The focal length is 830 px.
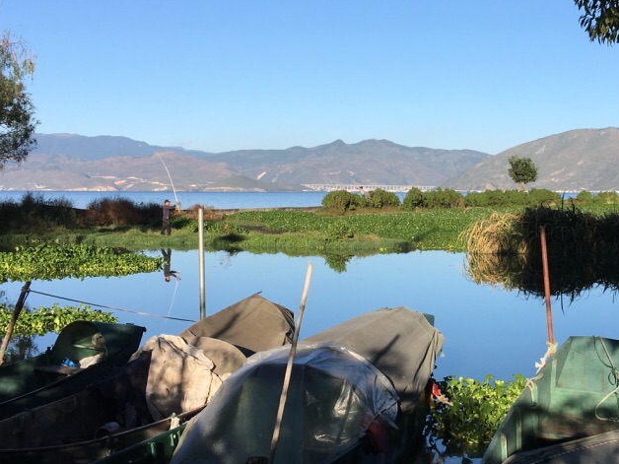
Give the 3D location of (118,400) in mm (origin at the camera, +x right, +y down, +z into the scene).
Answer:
(-2515, 2263, 11544)

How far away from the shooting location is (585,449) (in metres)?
6.13

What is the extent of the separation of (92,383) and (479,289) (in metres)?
17.1

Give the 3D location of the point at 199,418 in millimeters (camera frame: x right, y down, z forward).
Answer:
(-1108, 1920, 8755)

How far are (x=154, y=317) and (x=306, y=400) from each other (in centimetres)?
1396

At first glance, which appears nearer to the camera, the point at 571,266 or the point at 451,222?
the point at 571,266

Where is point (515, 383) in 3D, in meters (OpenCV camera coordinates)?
(3.29, 2.42, 12.94)

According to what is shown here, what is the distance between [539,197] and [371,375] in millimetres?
51619

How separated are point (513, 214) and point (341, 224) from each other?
14192 mm

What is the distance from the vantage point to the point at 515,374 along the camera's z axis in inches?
560

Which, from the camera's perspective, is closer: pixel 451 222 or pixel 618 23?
pixel 618 23

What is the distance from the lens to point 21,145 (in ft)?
154

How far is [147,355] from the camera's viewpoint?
38.6 feet

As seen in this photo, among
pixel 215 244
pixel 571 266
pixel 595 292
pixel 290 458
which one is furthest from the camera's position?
pixel 215 244

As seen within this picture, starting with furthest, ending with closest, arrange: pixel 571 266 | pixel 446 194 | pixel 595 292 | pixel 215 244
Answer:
pixel 446 194, pixel 215 244, pixel 571 266, pixel 595 292

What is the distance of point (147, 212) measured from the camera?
54.9m

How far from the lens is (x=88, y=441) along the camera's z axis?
9.46 m

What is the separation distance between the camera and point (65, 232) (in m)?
47.3

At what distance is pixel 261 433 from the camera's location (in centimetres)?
862

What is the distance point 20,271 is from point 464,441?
2202 centimetres

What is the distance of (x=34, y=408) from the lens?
10.8m

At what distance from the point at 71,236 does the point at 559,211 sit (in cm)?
2477

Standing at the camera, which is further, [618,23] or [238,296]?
[238,296]
